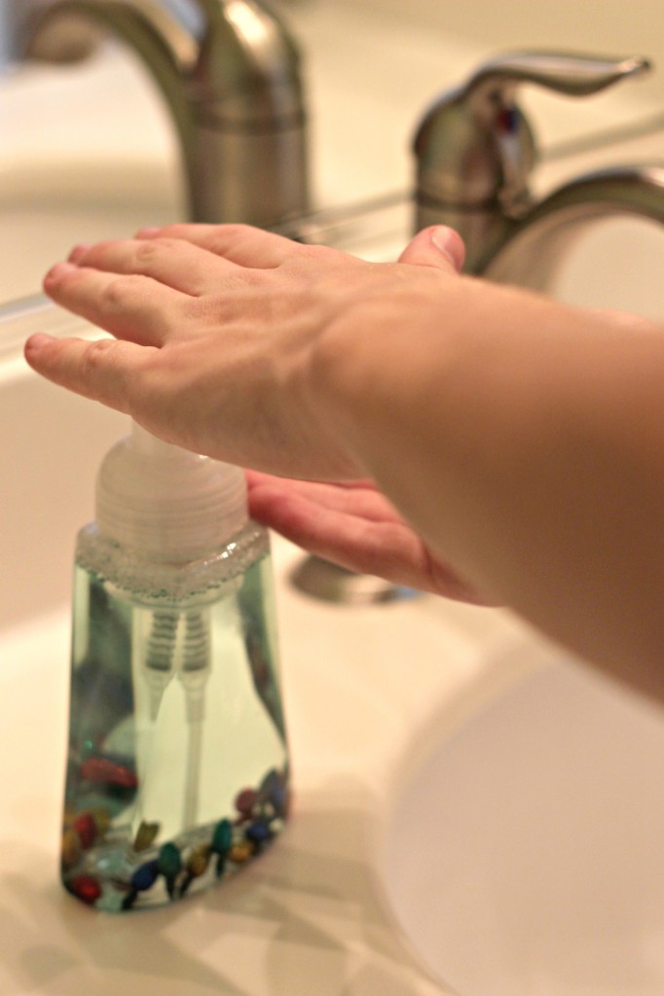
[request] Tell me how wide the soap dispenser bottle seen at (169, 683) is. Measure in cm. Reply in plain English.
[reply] That'd be about 7.1 cm.
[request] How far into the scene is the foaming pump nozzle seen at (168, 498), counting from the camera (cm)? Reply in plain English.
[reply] Roughly 58.8 cm.
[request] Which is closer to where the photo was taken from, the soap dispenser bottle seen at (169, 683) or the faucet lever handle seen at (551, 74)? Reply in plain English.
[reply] The soap dispenser bottle is nearer the lens.
